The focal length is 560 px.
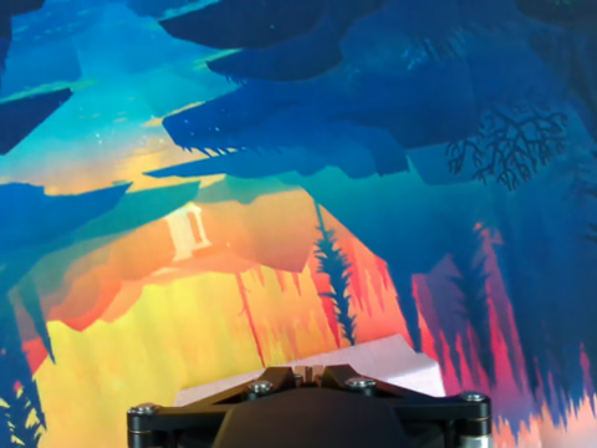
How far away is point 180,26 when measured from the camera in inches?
12.58

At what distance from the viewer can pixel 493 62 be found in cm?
33.9

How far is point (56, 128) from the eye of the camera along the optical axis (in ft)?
1.059

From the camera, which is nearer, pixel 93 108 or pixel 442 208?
pixel 93 108

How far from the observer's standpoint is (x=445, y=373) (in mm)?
370

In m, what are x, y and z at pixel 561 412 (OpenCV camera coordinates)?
(0.181, 0.130, 0.382)

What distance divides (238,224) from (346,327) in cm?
9.6

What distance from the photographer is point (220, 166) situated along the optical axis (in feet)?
1.099

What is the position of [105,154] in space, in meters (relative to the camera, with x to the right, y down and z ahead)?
(-0.111, -0.040, 0.328)

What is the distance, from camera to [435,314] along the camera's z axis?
0.363 m

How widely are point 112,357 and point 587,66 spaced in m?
0.343

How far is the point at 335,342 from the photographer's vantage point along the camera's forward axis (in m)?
0.359

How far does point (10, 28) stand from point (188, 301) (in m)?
0.181

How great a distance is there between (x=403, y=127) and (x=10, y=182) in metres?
0.231

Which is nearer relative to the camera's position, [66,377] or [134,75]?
[134,75]

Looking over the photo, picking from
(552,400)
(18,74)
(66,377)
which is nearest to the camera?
(18,74)

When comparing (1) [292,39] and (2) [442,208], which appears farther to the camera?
(2) [442,208]

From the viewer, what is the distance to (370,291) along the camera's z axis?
0.356 metres

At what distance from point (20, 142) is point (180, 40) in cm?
10.7

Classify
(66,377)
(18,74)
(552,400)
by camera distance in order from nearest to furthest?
(18,74)
(66,377)
(552,400)

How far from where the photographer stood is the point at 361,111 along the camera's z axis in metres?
0.337

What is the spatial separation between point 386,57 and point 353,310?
0.156 metres

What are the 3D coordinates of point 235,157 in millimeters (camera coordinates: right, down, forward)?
(-37, -39, 335)
